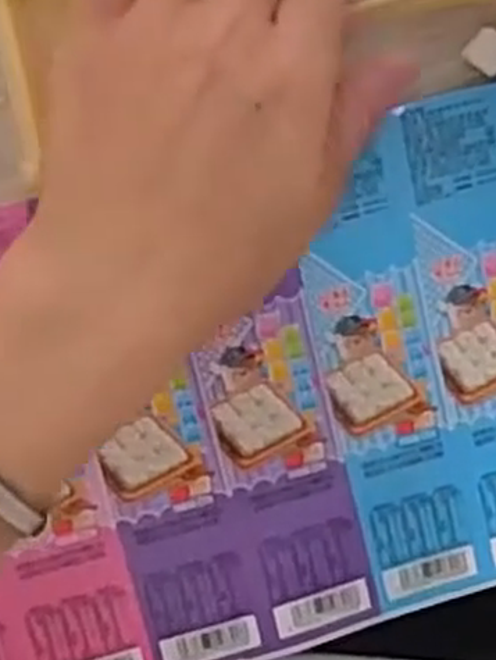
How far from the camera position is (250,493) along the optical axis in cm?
34.3

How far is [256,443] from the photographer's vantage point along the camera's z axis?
0.339 metres

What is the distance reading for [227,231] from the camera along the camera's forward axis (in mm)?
261

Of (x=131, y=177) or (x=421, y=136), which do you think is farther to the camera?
(x=421, y=136)

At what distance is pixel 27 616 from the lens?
0.343 metres

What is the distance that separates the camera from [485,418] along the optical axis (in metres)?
0.347

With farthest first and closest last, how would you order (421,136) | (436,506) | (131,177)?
1. (436,506)
2. (421,136)
3. (131,177)

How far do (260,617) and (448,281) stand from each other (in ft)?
0.434

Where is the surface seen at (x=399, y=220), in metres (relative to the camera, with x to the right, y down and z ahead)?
(0.051, -0.037, 0.327)

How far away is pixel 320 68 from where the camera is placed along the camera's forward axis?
0.263 metres

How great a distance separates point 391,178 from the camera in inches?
12.68

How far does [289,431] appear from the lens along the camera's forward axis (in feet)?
1.115

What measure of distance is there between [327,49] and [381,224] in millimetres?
79

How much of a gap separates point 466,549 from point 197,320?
15.2cm

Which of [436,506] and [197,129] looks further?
[436,506]

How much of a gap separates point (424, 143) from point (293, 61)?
0.257 ft

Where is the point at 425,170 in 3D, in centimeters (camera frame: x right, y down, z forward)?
(6.0, -5.3, 32.3)

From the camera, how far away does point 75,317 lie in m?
0.250

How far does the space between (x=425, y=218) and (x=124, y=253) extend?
12.0cm

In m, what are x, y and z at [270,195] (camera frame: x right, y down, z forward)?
(0.006, -0.037, 0.266)

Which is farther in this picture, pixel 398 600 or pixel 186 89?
pixel 398 600

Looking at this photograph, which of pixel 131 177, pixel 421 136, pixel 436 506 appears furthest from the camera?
pixel 436 506

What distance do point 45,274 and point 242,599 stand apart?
0.500 feet
